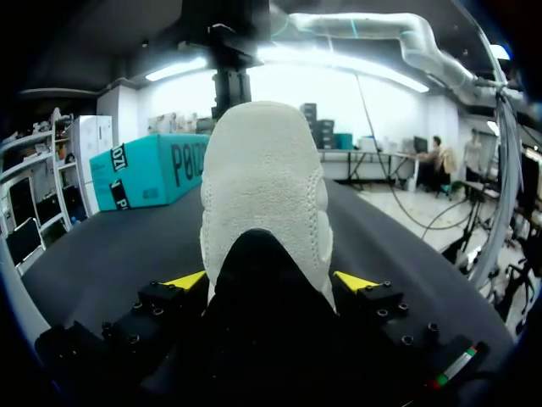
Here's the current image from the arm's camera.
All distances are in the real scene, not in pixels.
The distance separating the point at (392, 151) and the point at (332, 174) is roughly 135.3 cm.
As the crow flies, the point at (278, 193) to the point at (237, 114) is 4.6 cm.
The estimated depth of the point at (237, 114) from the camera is 8.1 cm.
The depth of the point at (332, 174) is 326.5 cm.
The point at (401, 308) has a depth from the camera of 5.3 cm.
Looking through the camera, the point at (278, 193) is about 7.8 cm away.
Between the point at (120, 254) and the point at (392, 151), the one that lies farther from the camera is the point at (392, 151).
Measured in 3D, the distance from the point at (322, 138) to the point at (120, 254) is 288.5 cm.
